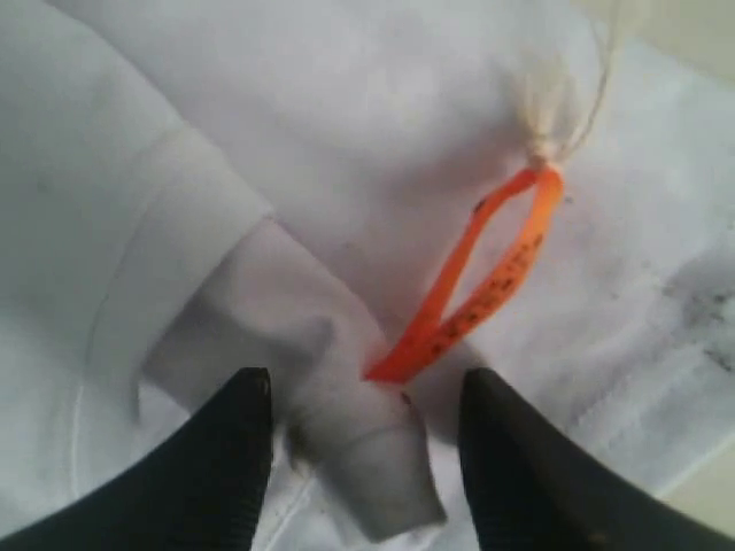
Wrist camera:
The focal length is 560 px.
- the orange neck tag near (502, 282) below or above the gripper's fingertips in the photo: above
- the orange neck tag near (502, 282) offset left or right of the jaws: right 2.9 cm
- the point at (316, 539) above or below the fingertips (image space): below
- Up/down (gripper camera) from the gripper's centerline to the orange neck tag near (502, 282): up
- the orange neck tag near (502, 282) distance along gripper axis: 0.8 cm
